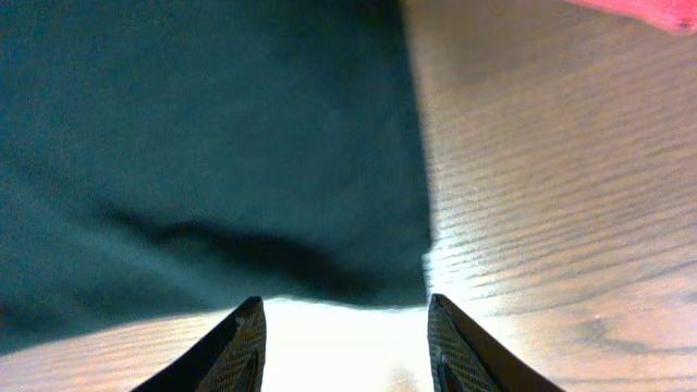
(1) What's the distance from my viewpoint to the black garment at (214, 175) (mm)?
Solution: 166
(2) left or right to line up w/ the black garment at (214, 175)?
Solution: left
